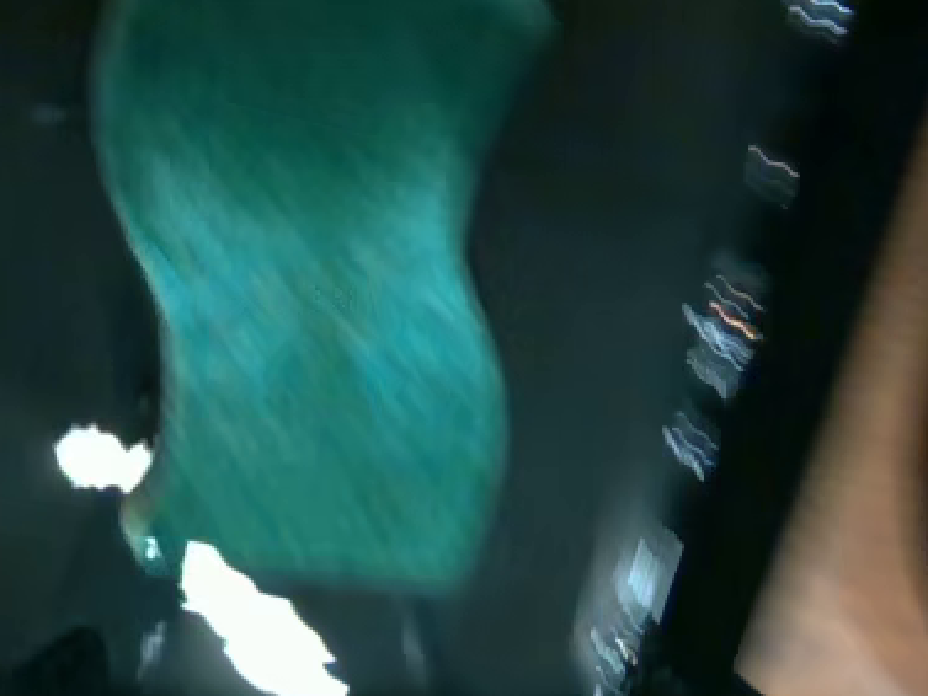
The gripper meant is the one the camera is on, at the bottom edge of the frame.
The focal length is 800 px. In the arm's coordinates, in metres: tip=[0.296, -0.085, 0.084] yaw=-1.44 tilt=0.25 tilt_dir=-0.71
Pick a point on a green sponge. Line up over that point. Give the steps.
Green sponge: at (308, 67)
Where the gripper would land: (306, 466)
Gap right in the picture ≈ 0.001 m
Gap up in the picture ≈ 0.074 m
Picture right, in the arm's axes = (cos(yaw), sin(yaw)) = (cos(-1.44), sin(-1.44)) = (0.130, -0.991)
Picture up, in the arm's axes = (-sin(yaw), cos(yaw)) = (0.991, 0.130)
Move = gap right * picture right + gap up * picture up = 0.001 * (0.130, -0.991) + 0.074 * (0.991, 0.130) = (0.073, 0.009) m
Goal = tip + move = (0.296, -0.085) + (0.073, 0.009) = (0.369, -0.076) m
Distance to move = sqrt(0.073^2 + 0.009^2) = 0.074 m
Lined up to begin with (within 0.02 m)? 0.074 >= 0.02, so no
